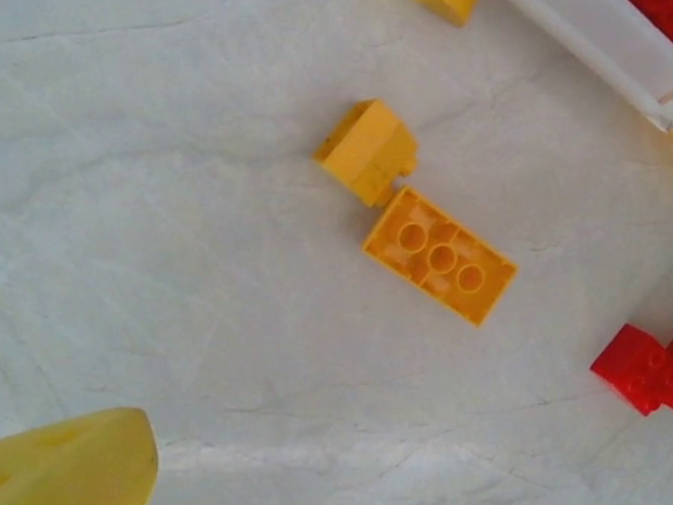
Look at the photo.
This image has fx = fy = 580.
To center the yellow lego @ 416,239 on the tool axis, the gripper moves 0.1 cm left and 3.8 cm down.
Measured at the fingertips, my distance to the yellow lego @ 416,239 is 14.4 cm.
